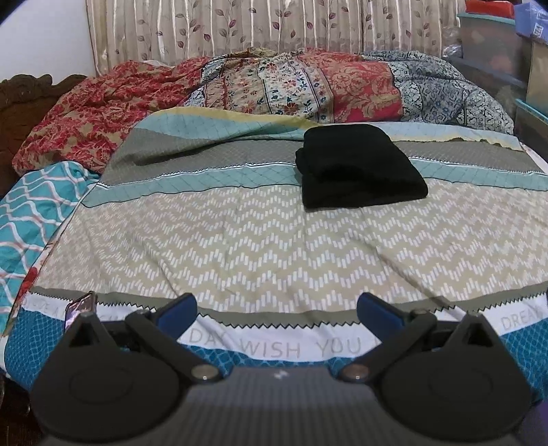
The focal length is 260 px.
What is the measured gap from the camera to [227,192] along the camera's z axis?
0.465 m

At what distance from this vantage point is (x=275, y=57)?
0.782m

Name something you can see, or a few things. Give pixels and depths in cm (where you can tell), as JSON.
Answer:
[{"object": "leaf-print curtain", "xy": [257, 27], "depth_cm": 92.2}, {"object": "phone", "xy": [80, 305], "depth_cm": 29.0}, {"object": "teal patterned cloth", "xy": [34, 213]}, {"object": "black pants", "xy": [360, 168], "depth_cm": 38.2}, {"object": "patterned bedspread", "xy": [239, 247], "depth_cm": 36.3}, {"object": "bunched floral quilt", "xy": [308, 85], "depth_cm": 60.0}]

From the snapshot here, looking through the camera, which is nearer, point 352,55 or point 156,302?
point 156,302

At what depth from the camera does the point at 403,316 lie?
0.310 feet

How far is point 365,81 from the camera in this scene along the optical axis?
1.951 feet

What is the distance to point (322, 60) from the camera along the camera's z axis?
2.286 ft

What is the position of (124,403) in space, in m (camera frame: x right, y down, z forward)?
(-0.036, 0.039, 0.041)

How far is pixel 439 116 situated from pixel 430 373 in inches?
33.20

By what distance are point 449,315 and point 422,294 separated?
45 mm

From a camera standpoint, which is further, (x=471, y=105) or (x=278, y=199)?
(x=471, y=105)

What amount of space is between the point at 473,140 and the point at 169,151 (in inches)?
34.58

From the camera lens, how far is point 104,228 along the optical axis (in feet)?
1.438

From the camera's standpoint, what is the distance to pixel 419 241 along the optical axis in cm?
33.0

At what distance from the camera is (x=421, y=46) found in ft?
3.145

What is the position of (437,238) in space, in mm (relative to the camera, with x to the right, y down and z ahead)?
(233, 4, 327)

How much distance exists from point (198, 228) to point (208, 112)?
1.364 feet

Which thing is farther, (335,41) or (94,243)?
(335,41)
